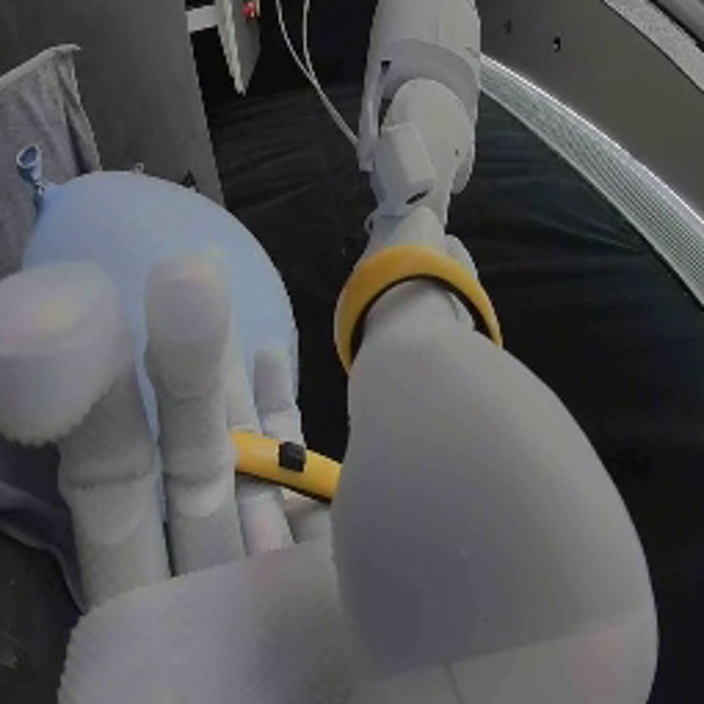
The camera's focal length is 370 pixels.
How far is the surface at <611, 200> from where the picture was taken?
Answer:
58.5 in.
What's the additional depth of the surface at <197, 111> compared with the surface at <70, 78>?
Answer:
15.3 in.
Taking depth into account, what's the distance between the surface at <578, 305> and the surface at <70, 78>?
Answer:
53.3 in.
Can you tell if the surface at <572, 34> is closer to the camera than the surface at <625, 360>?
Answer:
No.
